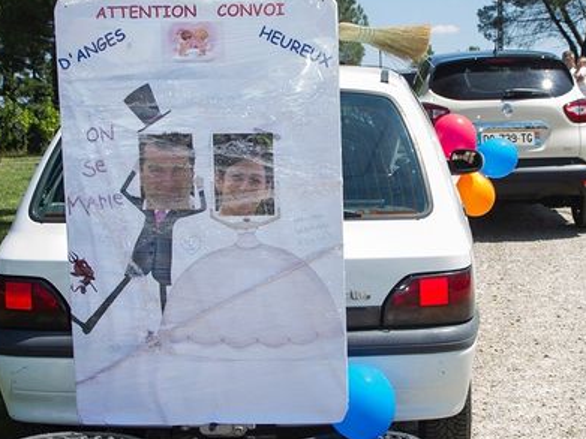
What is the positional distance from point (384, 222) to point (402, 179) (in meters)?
0.29

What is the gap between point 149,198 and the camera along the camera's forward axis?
353 centimetres

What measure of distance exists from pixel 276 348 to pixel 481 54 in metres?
7.02

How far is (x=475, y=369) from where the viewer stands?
5788 millimetres

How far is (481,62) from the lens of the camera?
9875 mm

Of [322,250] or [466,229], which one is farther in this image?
[466,229]

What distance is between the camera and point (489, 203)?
6.75 m

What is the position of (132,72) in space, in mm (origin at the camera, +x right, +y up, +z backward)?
(-545, 499, -3518)

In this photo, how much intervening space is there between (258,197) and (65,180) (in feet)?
2.22

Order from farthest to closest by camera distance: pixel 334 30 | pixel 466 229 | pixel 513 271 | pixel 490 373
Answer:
pixel 513 271 → pixel 490 373 → pixel 466 229 → pixel 334 30

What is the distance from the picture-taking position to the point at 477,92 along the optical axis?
9710 mm

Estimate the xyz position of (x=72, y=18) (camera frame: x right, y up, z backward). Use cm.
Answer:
(-74, 68, -350)

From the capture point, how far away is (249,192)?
3.49 meters

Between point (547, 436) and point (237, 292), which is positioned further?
point (547, 436)

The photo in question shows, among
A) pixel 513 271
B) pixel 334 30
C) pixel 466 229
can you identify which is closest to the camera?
pixel 334 30

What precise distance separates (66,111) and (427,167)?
1.52 metres

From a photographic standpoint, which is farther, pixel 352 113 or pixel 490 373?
pixel 490 373

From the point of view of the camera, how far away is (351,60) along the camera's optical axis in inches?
275

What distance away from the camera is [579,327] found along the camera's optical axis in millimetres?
6539

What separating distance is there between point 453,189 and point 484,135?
17.3 feet

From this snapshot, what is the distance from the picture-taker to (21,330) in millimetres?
3843

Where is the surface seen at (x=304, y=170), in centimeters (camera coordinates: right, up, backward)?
(4, 17, -348)

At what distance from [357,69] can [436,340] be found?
1.70 metres
